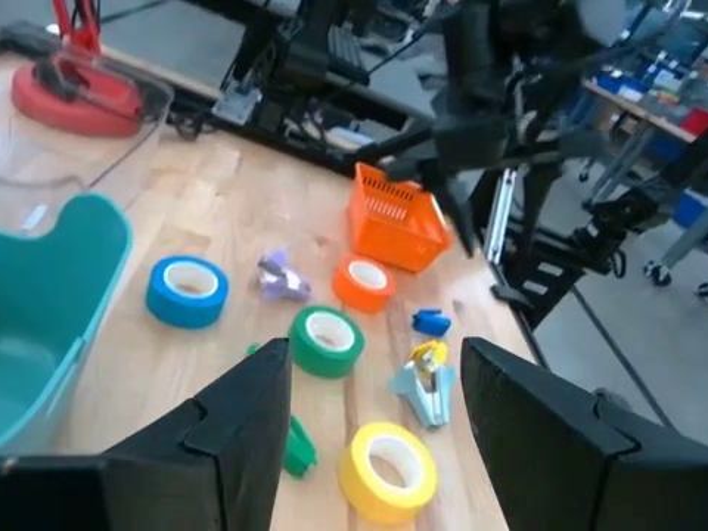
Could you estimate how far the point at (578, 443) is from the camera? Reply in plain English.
The point at (578, 443) is at a depth of 2.6 in.
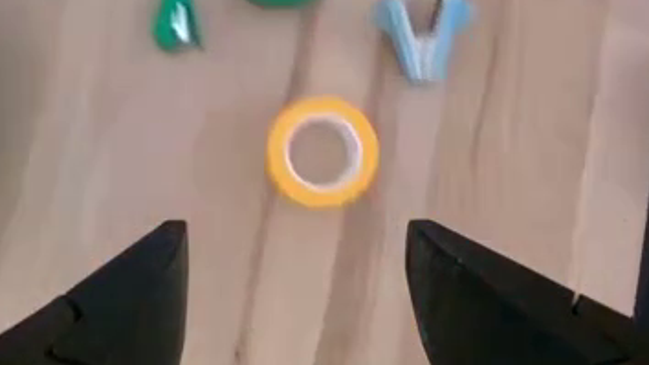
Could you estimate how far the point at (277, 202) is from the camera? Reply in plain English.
The point at (277, 202) is at a depth of 13.7 in.
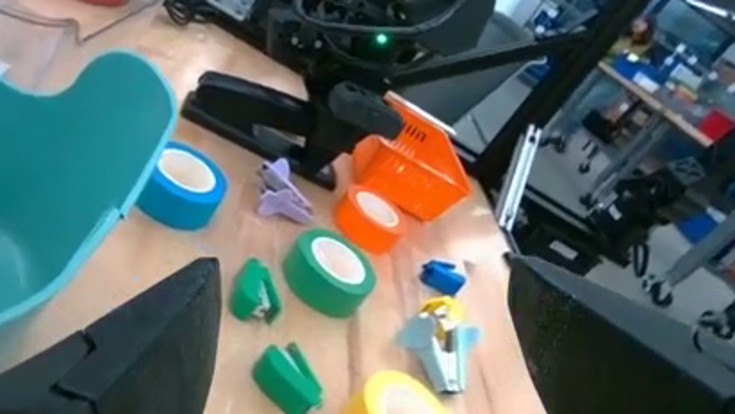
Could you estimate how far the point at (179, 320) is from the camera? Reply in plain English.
The point at (179, 320) is at a depth of 3.2 in.
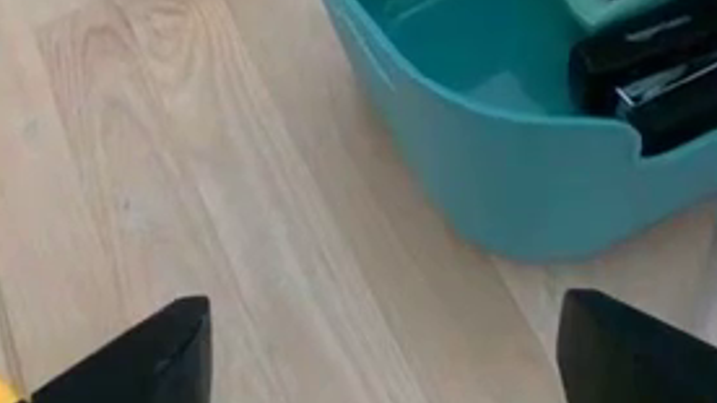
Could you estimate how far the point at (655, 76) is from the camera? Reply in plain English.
The point at (655, 76) is at a depth of 13.0 in.
